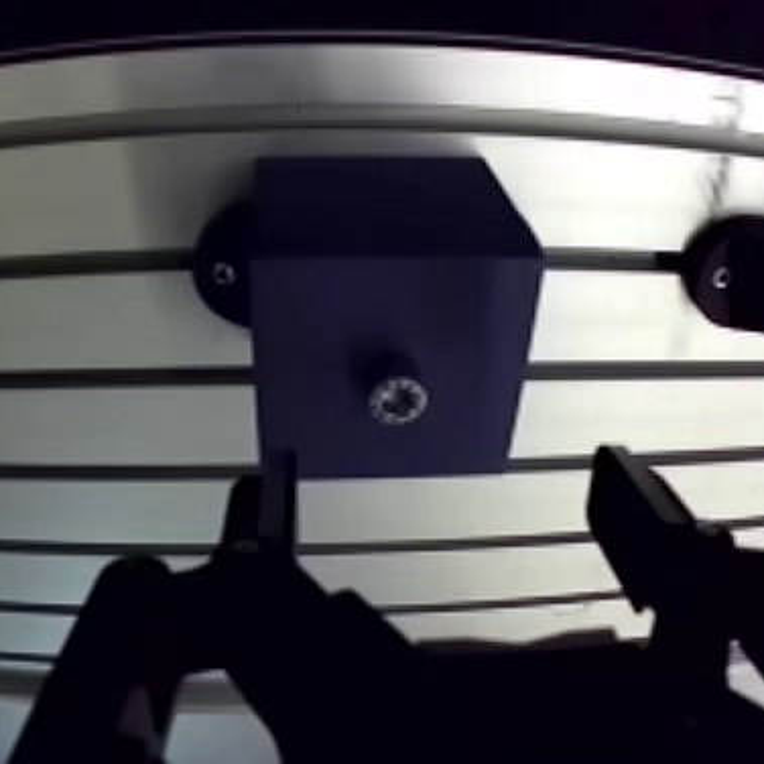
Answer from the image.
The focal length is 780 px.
If the camera turned toward the round black flange located at (228, 234) and badly overshot, from which edge of the view would the round black flange located at (228, 234) leave, left or right?
1) left
2) right
Answer: 2) right
If the dark block located at (399, 255) and the round black flange located at (228, 234) were packed in a box in reverse order from how the photo shows them, which side would the round black flange located at (228, 234) be on, left or right?
1) left
2) right
Answer: 2) right
